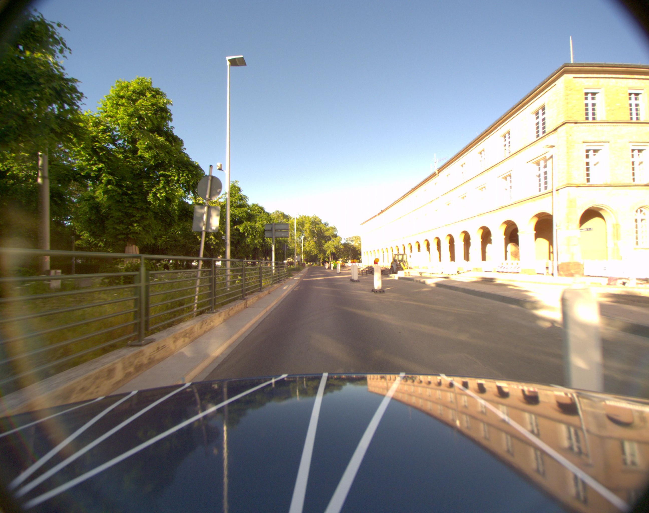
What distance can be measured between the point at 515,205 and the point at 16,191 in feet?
104

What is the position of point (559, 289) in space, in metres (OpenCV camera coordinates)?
(12.05, 1.58, 11.72)

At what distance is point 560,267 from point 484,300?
12.4 metres

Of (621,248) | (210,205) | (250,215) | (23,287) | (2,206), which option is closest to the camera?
(210,205)

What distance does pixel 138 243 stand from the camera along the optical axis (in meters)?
12.0

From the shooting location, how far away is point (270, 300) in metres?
8.83

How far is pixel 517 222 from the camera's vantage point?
18762 mm

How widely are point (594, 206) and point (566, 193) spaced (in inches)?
78.3

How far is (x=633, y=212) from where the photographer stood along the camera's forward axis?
14.8m

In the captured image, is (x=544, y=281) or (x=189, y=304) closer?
(x=189, y=304)

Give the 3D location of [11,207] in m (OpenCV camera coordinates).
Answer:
(-16.19, -2.66, 11.73)

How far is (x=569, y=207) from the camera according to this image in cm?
1471

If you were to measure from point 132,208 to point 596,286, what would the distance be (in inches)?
917

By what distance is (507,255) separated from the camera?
2391 cm

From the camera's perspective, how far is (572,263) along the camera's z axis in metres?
14.7

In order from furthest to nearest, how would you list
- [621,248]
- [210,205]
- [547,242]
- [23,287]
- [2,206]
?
[547,242] → [621,248] → [2,206] → [23,287] → [210,205]

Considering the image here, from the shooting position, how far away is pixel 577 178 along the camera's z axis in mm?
14869

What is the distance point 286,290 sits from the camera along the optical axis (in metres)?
11.4

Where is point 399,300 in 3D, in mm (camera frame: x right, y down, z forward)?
(2795, 1569, 8604)

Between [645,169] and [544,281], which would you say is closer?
[544,281]

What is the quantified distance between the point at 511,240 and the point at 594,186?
9624 mm

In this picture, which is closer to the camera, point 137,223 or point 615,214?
point 137,223

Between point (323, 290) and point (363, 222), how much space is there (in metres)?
60.8
